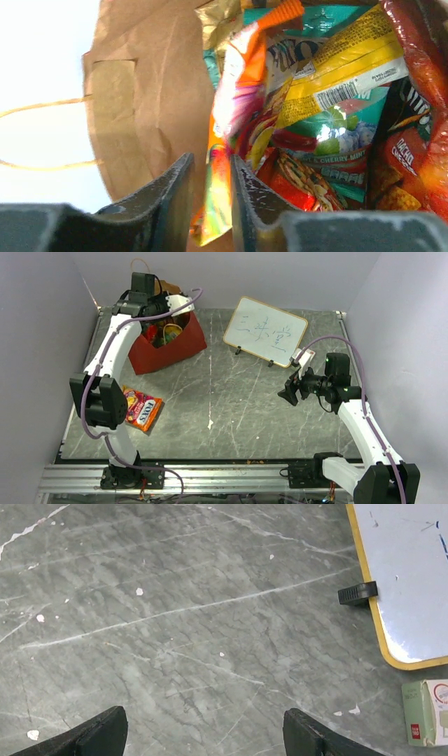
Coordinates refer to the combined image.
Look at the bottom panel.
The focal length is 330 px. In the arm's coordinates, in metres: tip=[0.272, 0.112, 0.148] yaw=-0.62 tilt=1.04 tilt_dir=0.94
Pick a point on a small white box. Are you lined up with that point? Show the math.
Small white box: pixel (440, 712)
Spot straight below the gripper: (211, 717)
Error right in the image ≈ 0.182 m
Error up in the image ≈ 0.003 m
Image right, in the arm's axes = (cos(yaw), sin(yaw)) = (cos(-0.62), sin(-0.62)) = (0.814, -0.581)
Image up, in the arm's axes = (-sin(yaw), cos(yaw)) = (0.581, 0.814)
Move = error right × image right + error up × image up = 0.182 × (0.814, -0.581) + 0.003 × (0.581, 0.814) = (0.150, -0.103) m
New position = tip + move = (0.272, 0.112) + (0.150, -0.103) = (0.422, 0.009) m
Length of the move = √(0.150² + (-0.103)²) = 0.182 m
Lined up (within 0.02 m)? 0.182 ≥ 0.02, so no
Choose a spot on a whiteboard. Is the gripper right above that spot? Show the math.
Whiteboard: pixel (417, 553)
Spot straight below the gripper: (211, 717)
Error right in the image ≈ 0.169 m
Error up in the image ≈ 0.134 m
Image right, in the arm's axes = (cos(yaw), sin(yaw)) = (cos(-0.62), sin(-0.62)) = (0.814, -0.581)
Image up, in the arm's axes = (-sin(yaw), cos(yaw)) = (0.581, 0.814)
Move = error right × image right + error up × image up = 0.169 × (0.814, -0.581) + 0.134 × (0.581, 0.814) = (0.215, 0.011) m
New position = tip + move = (0.272, 0.112) + (0.215, 0.011) = (0.487, 0.123) m
Length of the move = √(0.215² + 0.011²) = 0.215 m
Lined up (within 0.02 m)? 0.215 ≥ 0.02, so no
